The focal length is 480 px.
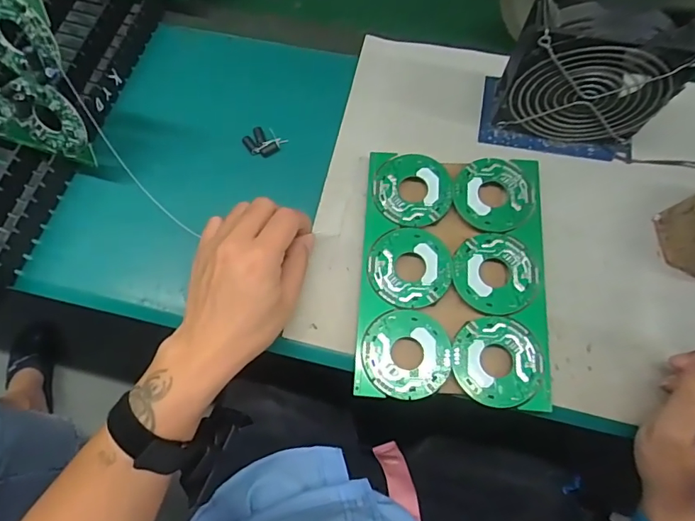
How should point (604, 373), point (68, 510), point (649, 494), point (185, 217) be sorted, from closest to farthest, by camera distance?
point (68, 510)
point (649, 494)
point (604, 373)
point (185, 217)

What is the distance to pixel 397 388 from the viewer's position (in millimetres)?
373

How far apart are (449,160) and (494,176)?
0.042m

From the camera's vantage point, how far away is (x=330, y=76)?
47.0 centimetres

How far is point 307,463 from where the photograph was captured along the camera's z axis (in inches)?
20.74

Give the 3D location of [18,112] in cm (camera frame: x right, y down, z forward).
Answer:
(-27.7, -12.5, 39.3)

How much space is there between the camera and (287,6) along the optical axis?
0.506 metres

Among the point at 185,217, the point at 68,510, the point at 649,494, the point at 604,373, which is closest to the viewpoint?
the point at 68,510

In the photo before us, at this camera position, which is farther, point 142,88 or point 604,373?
point 142,88

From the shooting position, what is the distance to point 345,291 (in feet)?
1.352

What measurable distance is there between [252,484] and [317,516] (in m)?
0.110

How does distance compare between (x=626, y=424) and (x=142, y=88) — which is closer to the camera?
(x=626, y=424)

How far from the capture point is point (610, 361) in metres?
0.391

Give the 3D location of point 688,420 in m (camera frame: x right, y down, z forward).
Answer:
(0.220, 0.103, 0.319)

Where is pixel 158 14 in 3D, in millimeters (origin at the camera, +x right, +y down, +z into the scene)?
(-199, -259, 495)

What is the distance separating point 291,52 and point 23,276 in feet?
1.084

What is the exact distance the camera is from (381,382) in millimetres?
376

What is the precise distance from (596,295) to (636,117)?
5.75 inches

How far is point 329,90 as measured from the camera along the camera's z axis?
1.530 ft

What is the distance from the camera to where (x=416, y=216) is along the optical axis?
415 millimetres

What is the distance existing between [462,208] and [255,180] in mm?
189

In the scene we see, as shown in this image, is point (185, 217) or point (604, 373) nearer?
point (604, 373)

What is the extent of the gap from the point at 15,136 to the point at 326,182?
0.922 feet
